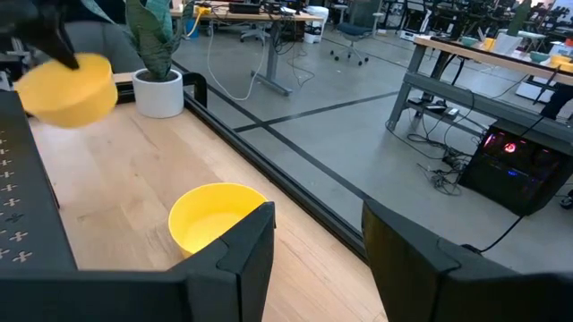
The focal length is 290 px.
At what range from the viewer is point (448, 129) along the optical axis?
3091mm

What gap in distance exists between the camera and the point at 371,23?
514.8 centimetres

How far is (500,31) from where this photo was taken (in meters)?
2.063

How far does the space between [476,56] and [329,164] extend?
4.436 feet

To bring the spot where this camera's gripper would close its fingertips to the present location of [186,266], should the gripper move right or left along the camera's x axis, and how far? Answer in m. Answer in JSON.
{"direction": "left", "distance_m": 0.031}

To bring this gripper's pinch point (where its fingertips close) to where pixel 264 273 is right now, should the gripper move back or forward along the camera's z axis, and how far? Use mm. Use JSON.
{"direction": "back", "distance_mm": 25}

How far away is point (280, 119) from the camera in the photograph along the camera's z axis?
2.753 meters

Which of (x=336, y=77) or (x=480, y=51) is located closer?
(x=480, y=51)

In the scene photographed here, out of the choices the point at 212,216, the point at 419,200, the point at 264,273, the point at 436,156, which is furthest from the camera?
the point at 436,156

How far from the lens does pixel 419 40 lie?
7.929 ft

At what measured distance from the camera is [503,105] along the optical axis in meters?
2.061

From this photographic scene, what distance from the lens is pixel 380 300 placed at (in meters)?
0.324

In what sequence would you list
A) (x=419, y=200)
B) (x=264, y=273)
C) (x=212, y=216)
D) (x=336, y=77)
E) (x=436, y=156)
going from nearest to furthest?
1. (x=264, y=273)
2. (x=212, y=216)
3. (x=419, y=200)
4. (x=436, y=156)
5. (x=336, y=77)

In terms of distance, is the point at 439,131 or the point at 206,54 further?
the point at 206,54

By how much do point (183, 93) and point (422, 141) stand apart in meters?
2.599

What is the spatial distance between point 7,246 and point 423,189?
2.268 m

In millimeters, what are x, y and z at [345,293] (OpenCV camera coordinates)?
(64, 147, 326)

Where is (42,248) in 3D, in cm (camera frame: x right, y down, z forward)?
(-12.8, 4.4, 14.8)

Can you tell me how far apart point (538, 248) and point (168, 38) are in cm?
227.0

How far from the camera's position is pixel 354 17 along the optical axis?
5.196 m

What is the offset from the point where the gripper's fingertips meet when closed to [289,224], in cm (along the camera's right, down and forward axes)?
(-0.9, 6.6, 29.2)

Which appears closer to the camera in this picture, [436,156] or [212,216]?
[212,216]

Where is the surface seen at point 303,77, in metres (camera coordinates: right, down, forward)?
(0.200, -1.172, 3.901)

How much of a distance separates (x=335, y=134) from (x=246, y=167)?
2.219 meters

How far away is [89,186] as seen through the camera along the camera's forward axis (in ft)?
1.327

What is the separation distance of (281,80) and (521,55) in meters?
2.417

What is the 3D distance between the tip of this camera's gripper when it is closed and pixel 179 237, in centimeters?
26.3
